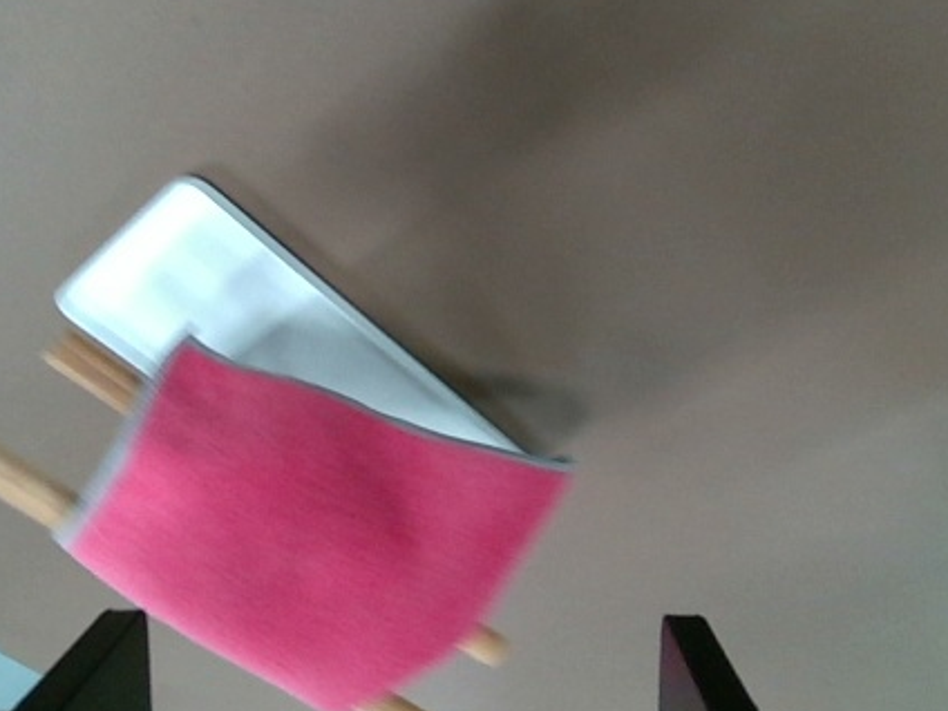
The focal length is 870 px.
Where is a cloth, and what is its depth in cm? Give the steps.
Position in the image: (318, 539)
Endpoints: (225, 657), (373, 411)
Size in pixels = √((373 − 225)² + (657 − 411)²) = 287 px
Actual size ≈ 11.4 cm
Distance = focal length × actual size ÷ size in pixels = 870 × 11.4 ÷ 287 = 34.6 cm
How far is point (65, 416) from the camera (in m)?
0.468
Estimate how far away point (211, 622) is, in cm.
33.9
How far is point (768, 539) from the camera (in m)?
0.502
